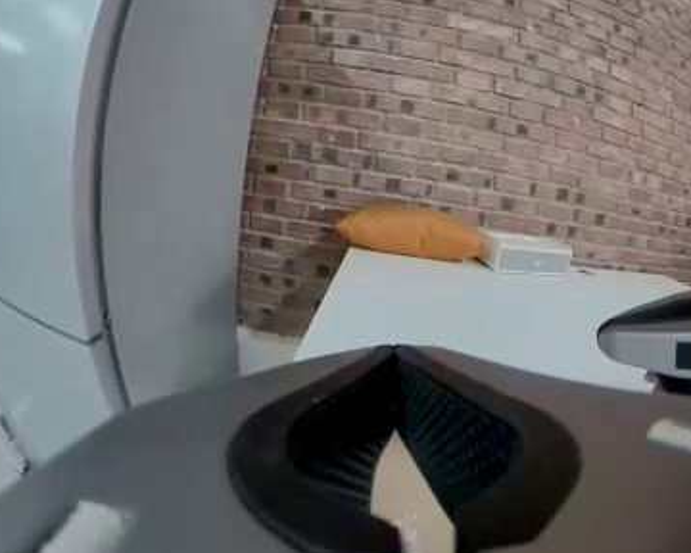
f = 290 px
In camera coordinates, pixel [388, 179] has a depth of 0.80 m.
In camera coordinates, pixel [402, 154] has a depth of 0.77 m.
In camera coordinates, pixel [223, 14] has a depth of 0.42 m.
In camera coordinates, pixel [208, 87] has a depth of 0.48 m.
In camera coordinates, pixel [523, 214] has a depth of 0.79 m.
